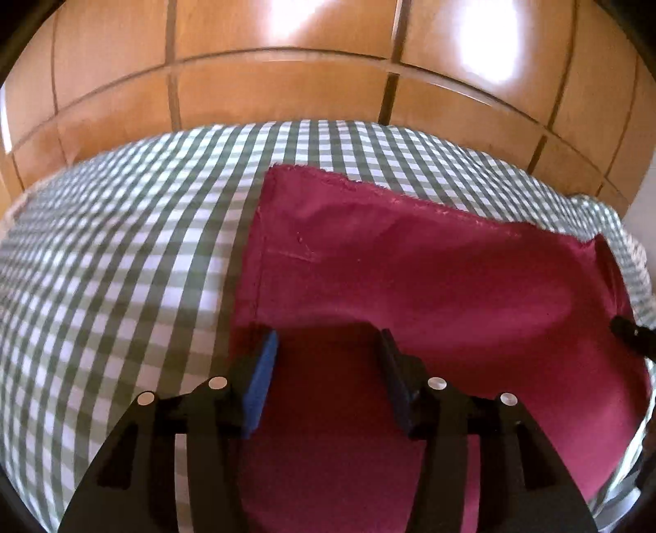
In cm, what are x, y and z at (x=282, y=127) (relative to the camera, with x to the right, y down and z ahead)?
(-6.7, -22.2, 33.4)

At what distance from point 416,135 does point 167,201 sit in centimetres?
37.8

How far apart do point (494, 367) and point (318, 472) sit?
0.374 ft

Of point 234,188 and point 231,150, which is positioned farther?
point 231,150

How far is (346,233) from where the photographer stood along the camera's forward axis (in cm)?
17.5

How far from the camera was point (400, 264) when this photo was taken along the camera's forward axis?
16.6 centimetres

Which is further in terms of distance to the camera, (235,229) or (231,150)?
(231,150)

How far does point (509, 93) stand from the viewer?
11.78 inches

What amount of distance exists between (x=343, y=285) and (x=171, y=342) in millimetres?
109

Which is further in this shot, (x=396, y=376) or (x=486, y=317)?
(x=486, y=317)

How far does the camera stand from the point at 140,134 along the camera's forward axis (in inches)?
13.78

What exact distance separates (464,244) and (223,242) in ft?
0.622

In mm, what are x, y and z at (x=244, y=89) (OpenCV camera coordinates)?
(-137, -309, 326)

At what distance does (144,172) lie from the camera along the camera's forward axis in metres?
0.254

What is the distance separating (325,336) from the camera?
5.07 inches

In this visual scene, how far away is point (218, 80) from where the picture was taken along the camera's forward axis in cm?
30.5

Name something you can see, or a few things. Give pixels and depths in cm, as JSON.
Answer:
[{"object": "green-and-white checked cover", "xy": [122, 245], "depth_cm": 17.1}, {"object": "dark red cloth", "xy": [410, 267], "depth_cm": 16.5}]

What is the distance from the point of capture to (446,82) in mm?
312
